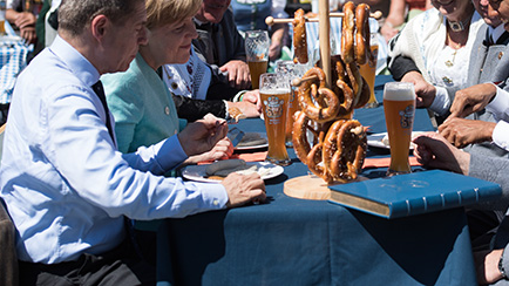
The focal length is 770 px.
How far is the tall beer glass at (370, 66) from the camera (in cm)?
369.9
